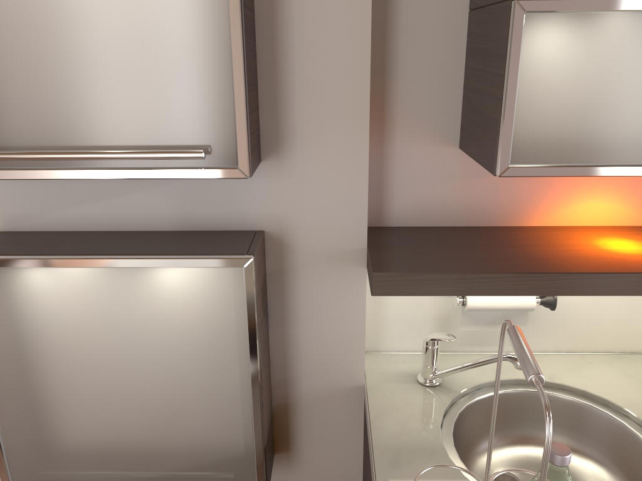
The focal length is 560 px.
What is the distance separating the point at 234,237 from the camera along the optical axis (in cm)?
117

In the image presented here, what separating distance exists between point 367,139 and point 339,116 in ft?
0.24

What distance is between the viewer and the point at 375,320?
1.45m

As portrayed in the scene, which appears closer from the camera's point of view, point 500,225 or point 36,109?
point 36,109

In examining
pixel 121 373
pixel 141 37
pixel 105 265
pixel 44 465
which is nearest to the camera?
pixel 141 37

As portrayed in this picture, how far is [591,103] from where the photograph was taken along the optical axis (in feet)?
3.16

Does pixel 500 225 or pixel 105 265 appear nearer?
pixel 105 265

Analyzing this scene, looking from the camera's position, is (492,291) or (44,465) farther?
(44,465)

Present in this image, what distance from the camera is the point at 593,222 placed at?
135cm

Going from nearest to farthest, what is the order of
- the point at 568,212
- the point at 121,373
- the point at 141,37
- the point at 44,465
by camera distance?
1. the point at 141,37
2. the point at 121,373
3. the point at 44,465
4. the point at 568,212

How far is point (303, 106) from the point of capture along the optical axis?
3.70ft

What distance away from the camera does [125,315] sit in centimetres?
111

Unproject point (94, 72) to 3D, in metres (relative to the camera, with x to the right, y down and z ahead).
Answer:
(-0.39, -0.29, 0.96)

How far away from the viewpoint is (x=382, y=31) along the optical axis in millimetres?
1221

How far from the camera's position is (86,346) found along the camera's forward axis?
3.73 feet

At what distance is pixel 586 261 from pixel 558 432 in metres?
0.46

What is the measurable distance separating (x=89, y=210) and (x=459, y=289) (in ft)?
2.63

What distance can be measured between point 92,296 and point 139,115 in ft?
1.23

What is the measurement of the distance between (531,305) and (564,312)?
0.56 feet

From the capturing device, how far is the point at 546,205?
1341 millimetres

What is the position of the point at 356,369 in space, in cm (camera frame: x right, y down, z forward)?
(8, 31, 133)

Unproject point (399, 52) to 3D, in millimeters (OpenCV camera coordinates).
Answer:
(174, -416, 1233)

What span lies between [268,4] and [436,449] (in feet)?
3.08
